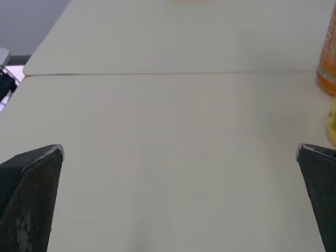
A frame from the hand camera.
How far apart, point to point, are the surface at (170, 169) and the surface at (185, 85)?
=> Estimated: 11.2cm.
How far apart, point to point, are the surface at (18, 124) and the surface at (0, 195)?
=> Estimated: 24.7cm.
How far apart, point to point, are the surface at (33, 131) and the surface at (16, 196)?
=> Estimated: 23.2cm.
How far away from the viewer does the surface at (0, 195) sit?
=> Maybe 6.6cm.
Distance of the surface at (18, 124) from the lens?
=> Around 29.3cm.
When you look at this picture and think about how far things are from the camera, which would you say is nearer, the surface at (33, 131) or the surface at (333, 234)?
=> The nearer one is the surface at (333, 234).
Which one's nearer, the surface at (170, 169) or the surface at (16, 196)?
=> The surface at (16, 196) is closer.
